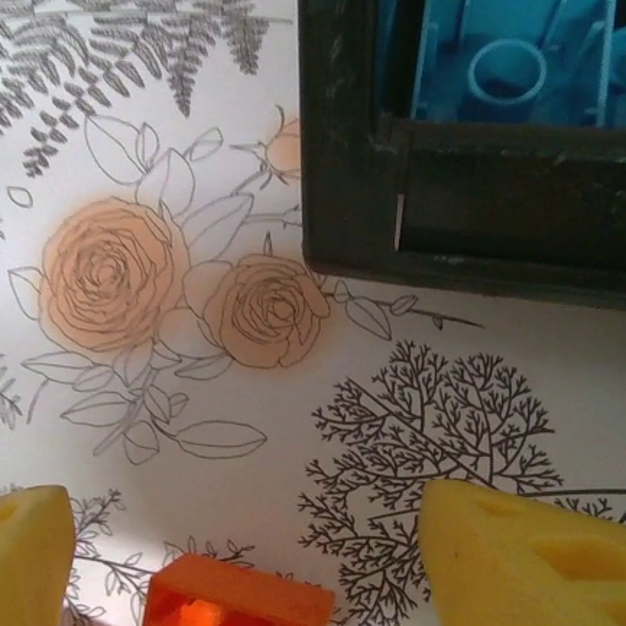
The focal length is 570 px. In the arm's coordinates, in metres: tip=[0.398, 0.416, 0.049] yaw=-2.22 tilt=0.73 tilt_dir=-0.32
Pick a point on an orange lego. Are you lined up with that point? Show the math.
Orange lego: at (204, 599)
Going straight down, the gripper lands at: (283, 492)
Gap right in the picture ≈ -0.010 m
Gap up in the picture ≈ -0.016 m
Picture right, in the arm's axes = (cos(yaw), sin(yaw)) = (cos(-2.22), sin(-2.22)) = (-0.605, -0.797)
Picture up, in the arm's axes = (-sin(yaw), cos(yaw)) = (0.797, -0.605)
Move = gap right × picture right + gap up × picture up = -0.010 × (-0.605, -0.797) + (-0.016) × (0.797, -0.605) = (-0.007, 0.018) m
Goal = tip + move = (0.398, 0.416) + (-0.007, 0.018) = (0.391, 0.434) m
Length of the move = √((-0.007)² + 0.018²) = 0.019 m
Lined up (within 0.02 m)? 0.019 < 0.02, so yes
